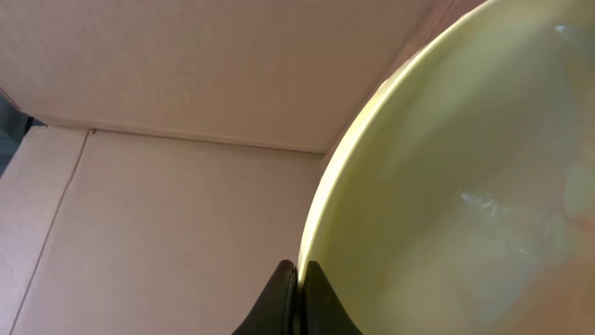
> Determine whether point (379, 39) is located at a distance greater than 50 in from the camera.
No
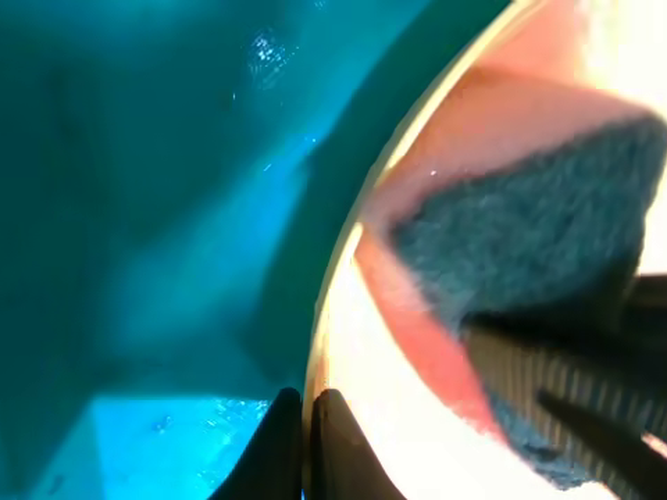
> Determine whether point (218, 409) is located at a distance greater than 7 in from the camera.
No
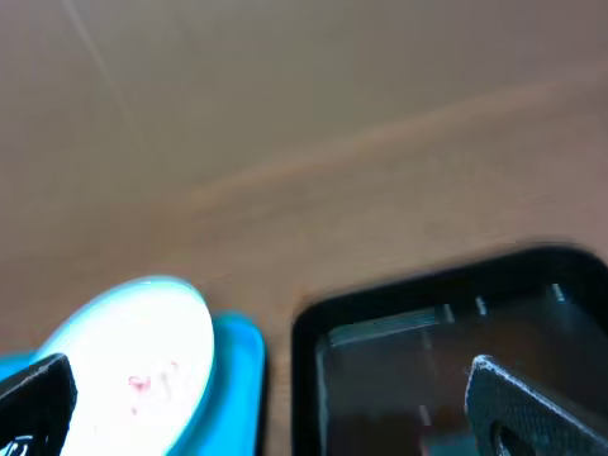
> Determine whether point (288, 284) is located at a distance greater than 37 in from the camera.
No
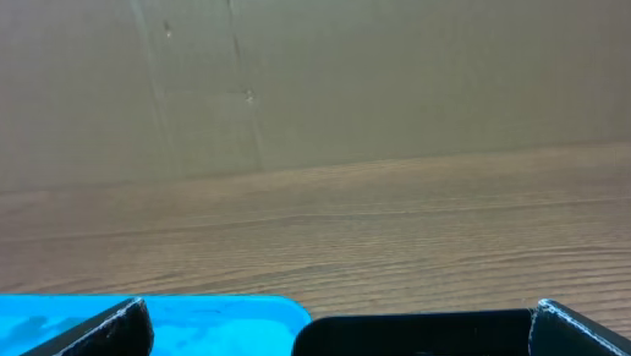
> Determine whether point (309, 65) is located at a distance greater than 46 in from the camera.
No
